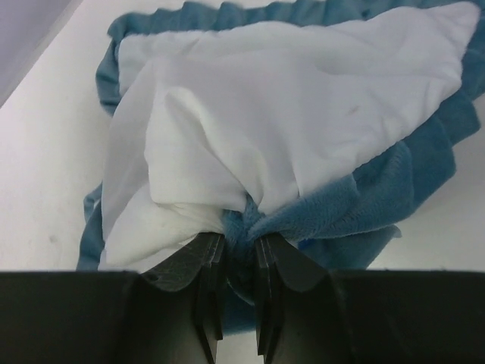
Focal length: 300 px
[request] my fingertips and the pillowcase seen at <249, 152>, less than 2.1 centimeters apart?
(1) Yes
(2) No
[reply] (2)
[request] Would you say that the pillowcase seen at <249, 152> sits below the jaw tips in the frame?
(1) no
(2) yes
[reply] (1)
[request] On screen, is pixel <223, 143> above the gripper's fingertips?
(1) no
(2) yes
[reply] (2)
